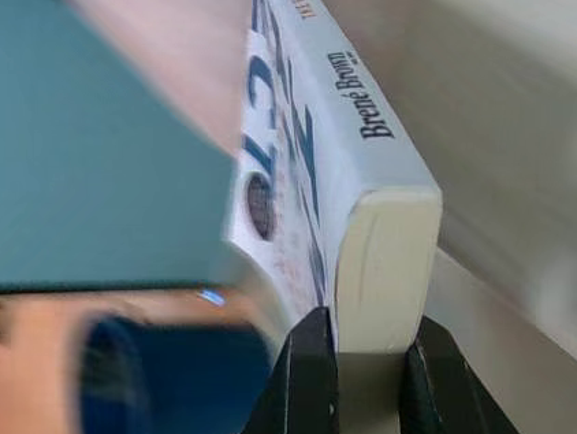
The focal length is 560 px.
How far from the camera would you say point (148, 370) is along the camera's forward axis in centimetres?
89.2

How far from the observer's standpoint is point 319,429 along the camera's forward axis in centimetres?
6.8

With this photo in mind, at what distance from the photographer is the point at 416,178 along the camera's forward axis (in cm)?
7.3

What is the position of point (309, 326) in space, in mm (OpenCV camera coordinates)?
(3, 18, 88)

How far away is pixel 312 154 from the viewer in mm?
100

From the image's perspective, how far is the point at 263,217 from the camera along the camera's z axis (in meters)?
0.201

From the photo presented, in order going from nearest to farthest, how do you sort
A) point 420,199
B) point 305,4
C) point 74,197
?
point 420,199 < point 305,4 < point 74,197

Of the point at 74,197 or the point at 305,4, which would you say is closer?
the point at 305,4

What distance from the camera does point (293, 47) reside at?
0.389 ft

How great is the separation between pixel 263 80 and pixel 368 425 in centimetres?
11.4

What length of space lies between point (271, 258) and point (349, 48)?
0.094 metres

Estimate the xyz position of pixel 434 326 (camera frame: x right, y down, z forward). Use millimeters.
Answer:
(23, 17, 86)

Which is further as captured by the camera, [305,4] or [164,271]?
[164,271]

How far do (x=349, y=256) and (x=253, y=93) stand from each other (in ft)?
0.405

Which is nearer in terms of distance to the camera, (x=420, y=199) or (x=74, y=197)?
(x=420, y=199)

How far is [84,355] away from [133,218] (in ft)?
0.977

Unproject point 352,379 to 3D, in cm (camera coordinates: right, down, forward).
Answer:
(1.0, 2.6, 8.6)

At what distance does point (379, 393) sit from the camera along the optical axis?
89 mm

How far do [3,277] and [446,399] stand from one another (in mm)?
924

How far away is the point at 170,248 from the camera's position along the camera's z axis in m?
0.968

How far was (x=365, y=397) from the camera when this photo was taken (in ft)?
0.291

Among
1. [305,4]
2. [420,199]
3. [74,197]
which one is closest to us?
[420,199]

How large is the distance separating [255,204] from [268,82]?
5.5 centimetres
